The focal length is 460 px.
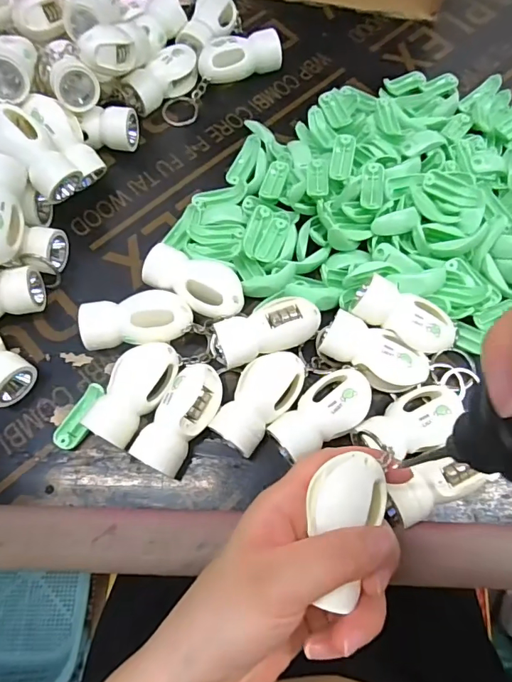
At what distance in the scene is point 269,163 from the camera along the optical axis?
34.3 centimetres

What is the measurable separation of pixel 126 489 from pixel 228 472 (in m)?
0.060

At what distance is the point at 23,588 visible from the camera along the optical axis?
0.763 meters

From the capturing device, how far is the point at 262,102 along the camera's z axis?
382 mm

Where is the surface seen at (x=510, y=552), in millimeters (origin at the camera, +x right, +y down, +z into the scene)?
(129, 107, 233)

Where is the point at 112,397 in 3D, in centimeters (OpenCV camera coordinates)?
(-8.3, 3.3, 26.5)

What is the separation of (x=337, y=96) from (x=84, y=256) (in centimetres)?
23.0

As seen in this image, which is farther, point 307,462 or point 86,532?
point 86,532

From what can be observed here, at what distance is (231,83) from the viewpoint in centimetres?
38.3

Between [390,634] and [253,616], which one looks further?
[390,634]

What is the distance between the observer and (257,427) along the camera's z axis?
26.5 centimetres

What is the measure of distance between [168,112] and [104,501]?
0.299 meters

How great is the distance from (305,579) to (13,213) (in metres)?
0.262

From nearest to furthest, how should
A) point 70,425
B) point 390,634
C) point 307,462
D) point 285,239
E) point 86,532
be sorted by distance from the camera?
point 307,462
point 86,532
point 70,425
point 285,239
point 390,634

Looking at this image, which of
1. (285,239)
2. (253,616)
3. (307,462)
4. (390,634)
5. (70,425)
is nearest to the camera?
(253,616)

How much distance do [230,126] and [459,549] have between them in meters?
0.337

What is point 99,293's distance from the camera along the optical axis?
1.045ft

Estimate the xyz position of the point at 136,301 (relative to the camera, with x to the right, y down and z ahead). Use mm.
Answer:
(-75, -25, 289)

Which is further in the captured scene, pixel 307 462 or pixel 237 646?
pixel 307 462

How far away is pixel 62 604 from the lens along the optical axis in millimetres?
767

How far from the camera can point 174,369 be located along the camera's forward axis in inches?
11.08

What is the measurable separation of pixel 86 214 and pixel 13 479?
0.619 feet

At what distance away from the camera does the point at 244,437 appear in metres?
0.260
